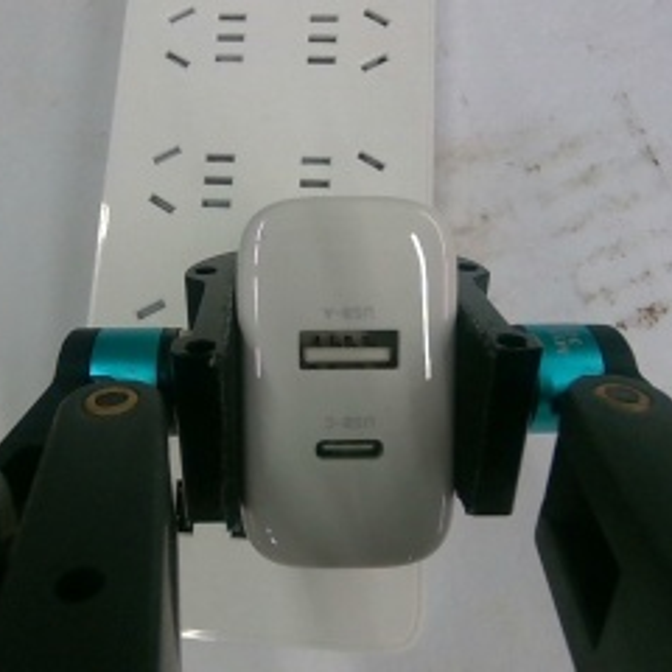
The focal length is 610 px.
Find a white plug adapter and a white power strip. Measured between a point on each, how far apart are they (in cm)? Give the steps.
White plug adapter: pixel (345, 259), depth ≈ 9.4 cm
White power strip: pixel (273, 105), depth ≈ 16.2 cm
Difference across the image ≈ 5.1 cm
Depth difference = 16.2 − 9.4 = 6.8 cm
Straight-line distance = √(difference across the image² + depth difference²) = √(5.1² + 6.8²) = 8.5 cm
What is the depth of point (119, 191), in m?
0.16
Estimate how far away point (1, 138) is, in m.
0.20
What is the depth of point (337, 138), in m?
0.16
